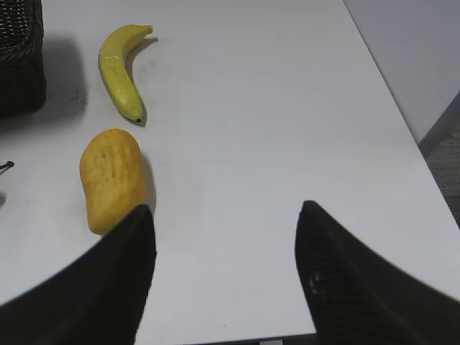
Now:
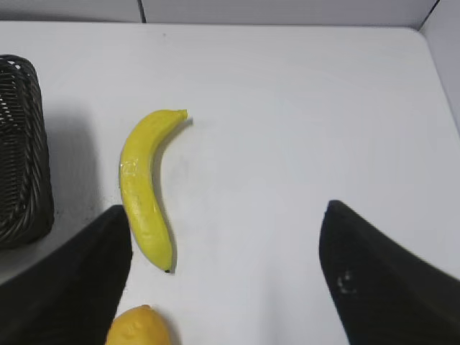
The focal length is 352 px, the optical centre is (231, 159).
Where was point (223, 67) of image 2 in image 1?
[182, 9]
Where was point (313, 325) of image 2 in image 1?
[255, 150]
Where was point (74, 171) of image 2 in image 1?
[62, 71]
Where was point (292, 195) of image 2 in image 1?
[238, 78]
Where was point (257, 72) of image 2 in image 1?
[208, 11]
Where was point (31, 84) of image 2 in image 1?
out of view
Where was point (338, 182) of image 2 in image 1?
[273, 69]
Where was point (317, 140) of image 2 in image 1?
[256, 47]
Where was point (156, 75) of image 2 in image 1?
[128, 15]
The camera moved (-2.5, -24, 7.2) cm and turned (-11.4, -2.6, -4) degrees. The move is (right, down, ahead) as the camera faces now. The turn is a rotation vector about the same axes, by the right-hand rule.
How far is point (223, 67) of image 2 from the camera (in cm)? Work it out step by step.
Same point in image 1: (182, 9)
Lens distortion: small
With the camera's turn undone = (182, 9) rotated by (11.4, 2.6, 4) degrees = (208, -85)
Parallax in y = -85 - 67 = -152 px
Pixels from centre = -85 - 159 = -244 px
Depth = (focal length * move down - pixels from centre * move ahead) / parallax = (352 * (-24) - (-244) * 7.2) / (-152) = (-8448 - (-1756.8)) / (-152) = -6691.2 / (-152) = 44.0 cm
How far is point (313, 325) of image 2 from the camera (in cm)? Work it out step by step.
Same point in image 1: (255, 150)
Lens distortion: small
With the camera's turn undone = (255, 150) rotated by (11.4, 2.6, 4) degrees = (275, 81)
Parallax in y = 81 - 325 = -244 px
Pixels from centre = 81 - 159 = -78 px
Depth = (focal length * move down - pixels from centre * move ahead) / parallax = (352 * (-24) - (-78) * 7.2) / (-244) = (-8448 - (-561.6)) / (-244) = -7886.4 / (-244) = 32.3 cm
